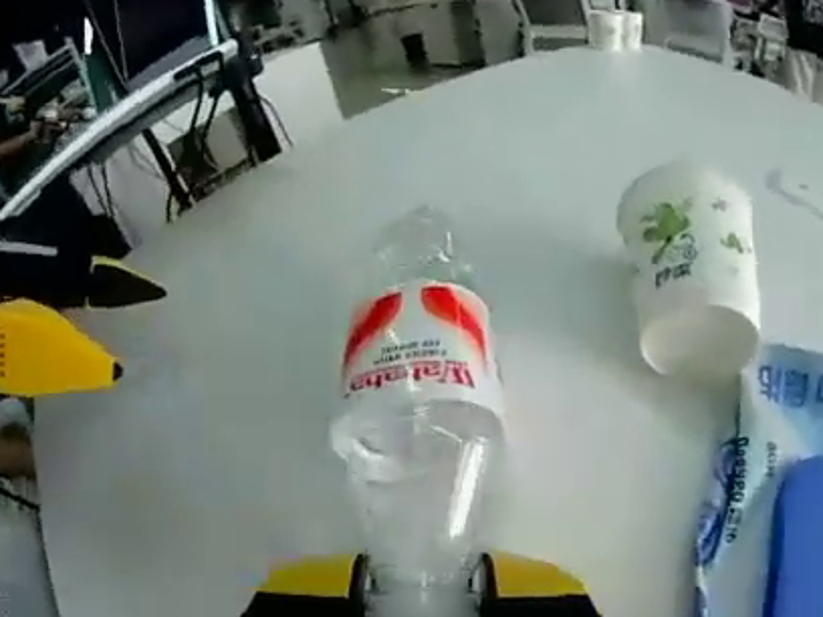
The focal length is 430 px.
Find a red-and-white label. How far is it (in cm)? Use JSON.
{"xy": [418, 339], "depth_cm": 12.6}
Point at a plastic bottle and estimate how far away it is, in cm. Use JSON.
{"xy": [418, 432], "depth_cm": 11.8}
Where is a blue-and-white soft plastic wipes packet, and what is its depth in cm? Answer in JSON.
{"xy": [781, 430], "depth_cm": 12.6}
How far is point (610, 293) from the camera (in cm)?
20.2
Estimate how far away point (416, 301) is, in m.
0.134
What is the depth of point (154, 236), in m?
0.371
